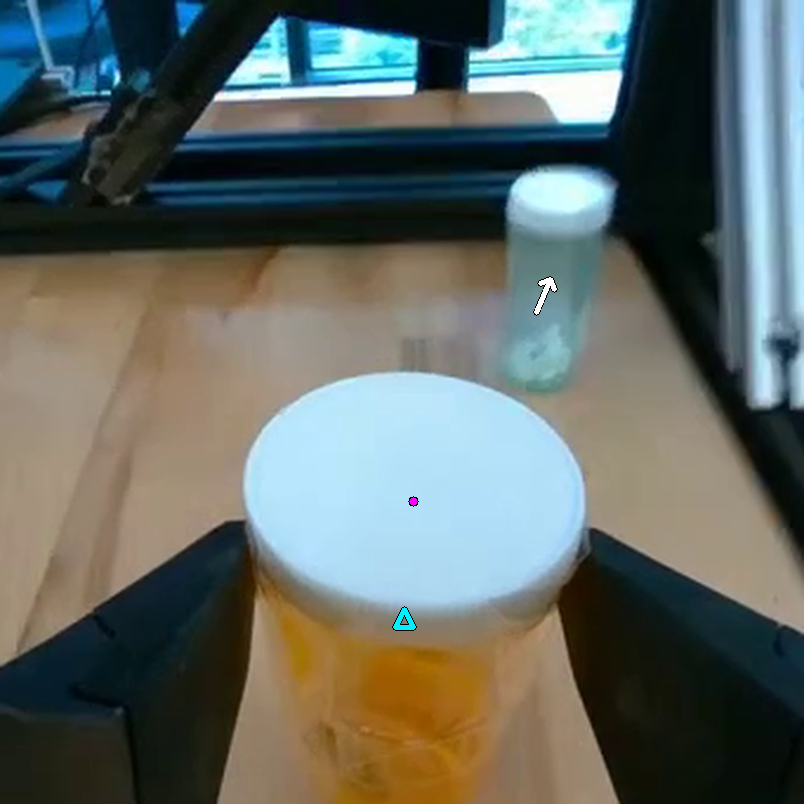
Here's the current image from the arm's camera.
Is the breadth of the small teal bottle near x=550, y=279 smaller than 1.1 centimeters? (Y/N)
N
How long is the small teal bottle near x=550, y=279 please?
Maybe 7 centimeters.
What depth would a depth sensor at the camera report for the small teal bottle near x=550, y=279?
The camera is 22 centimeters from the small teal bottle near x=550, y=279.
